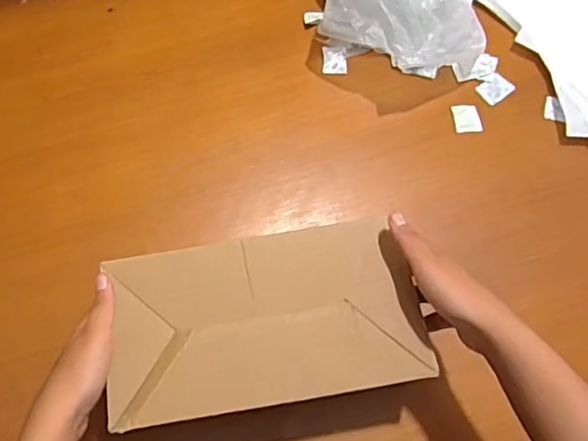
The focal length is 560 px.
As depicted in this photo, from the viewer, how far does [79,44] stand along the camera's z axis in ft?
2.180

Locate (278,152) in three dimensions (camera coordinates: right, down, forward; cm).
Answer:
(-2.1, -8.2, 65.8)

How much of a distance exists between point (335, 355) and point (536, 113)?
0.404m

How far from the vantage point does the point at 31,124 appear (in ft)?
2.052

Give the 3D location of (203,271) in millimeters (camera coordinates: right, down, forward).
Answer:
(-82, 43, 495)

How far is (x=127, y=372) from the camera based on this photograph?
46.6cm

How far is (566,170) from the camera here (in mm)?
676

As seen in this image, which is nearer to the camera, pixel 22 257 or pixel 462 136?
pixel 22 257

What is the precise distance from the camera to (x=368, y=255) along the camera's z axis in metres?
0.522

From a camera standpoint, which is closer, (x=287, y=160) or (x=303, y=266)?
(x=303, y=266)

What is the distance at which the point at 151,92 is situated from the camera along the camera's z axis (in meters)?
0.656

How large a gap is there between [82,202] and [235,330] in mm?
251

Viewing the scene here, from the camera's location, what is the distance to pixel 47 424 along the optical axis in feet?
1.234

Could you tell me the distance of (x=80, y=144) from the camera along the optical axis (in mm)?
626

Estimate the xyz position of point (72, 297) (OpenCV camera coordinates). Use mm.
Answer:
(-236, 81, 577)

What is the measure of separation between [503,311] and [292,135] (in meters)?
0.311

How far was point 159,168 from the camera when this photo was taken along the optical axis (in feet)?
2.073

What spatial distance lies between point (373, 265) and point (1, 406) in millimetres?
380

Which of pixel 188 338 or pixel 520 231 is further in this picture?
pixel 520 231

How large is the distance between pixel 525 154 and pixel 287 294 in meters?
0.350

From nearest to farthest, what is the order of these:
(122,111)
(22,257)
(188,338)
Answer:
1. (188,338)
2. (22,257)
3. (122,111)

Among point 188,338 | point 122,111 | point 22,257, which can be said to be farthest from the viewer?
point 122,111

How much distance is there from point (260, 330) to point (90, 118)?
33.4 centimetres
